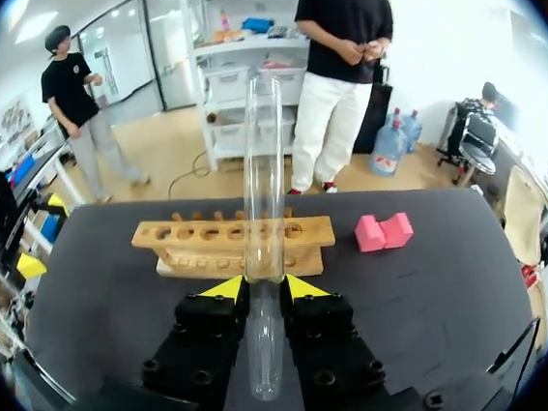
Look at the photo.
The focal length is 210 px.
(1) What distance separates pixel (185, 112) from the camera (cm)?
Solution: Pixel (185, 112) sits about 270.4 centimetres away.
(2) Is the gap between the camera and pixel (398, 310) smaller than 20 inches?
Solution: Yes.
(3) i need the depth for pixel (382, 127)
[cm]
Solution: It's 141.7 centimetres away.
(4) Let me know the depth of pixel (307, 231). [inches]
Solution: Roughly 8.5 inches from the viewpoint.
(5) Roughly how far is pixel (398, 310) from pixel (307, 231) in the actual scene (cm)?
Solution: 18.3 centimetres or so.
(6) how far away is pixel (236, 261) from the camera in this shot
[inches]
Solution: Its depth is about 10.6 inches.
